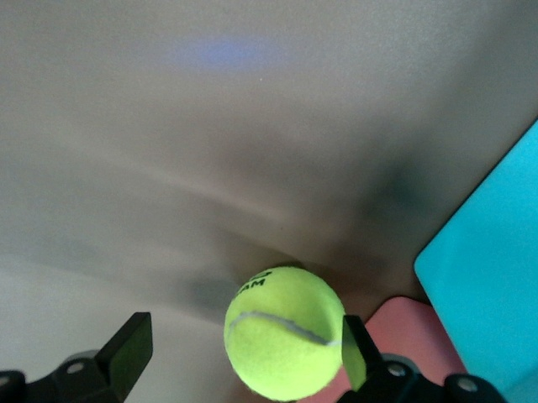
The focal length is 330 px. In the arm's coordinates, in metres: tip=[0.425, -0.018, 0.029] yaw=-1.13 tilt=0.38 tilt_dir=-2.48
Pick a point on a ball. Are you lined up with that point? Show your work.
Ball: pixel (286, 332)
Spot straight below the gripper: (249, 321)
Gap right in the image ~ 0.017 m
Gap up in the image ~ 0.005 m, after correcting for the viewing angle (in raw pixels, the point is below the landing spot)
Image right, in the arm's axes = (cos(yaw), sin(yaw)) = (cos(-1.13), sin(-1.13)) = (0.427, -0.904)
Image up, in the arm's axes = (-sin(yaw), cos(yaw)) = (0.904, 0.427)
Move = gap right * image right + gap up * image up = 0.017 * (0.427, -0.904) + 0.005 * (0.904, 0.427) = (0.012, -0.013) m
New position = tip + move = (0.425, -0.018) + (0.012, -0.013) = (0.437, -0.031) m
Length of the move = sqrt(0.012**2 + (-0.013)**2) = 0.018 m
Lined up (within 0.02 m)? 0.018 < 0.02, so yes
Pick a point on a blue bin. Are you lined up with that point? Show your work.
Blue bin: pixel (496, 278)
Spot straight below the gripper: (249, 321)
Gap right in the image ~ 0.110 m
Gap up in the image ~ 0.032 m
Image right, in the arm's axes = (cos(yaw), sin(yaw)) = (cos(-1.13), sin(-1.13)) = (0.427, -0.904)
Image up, in the arm's axes = (-sin(yaw), cos(yaw)) = (0.904, 0.427)
Move = gap right * image right + gap up * image up = 0.110 * (0.427, -0.904) + 0.032 * (0.904, 0.427) = (0.076, -0.086) m
New position = tip + move = (0.425, -0.018) + (0.076, -0.086) = (0.501, -0.104) m
Length of the move = sqrt(0.076**2 + (-0.086)**2) = 0.115 m
Lined up (within 0.02 m)? 0.115 >= 0.02, so no
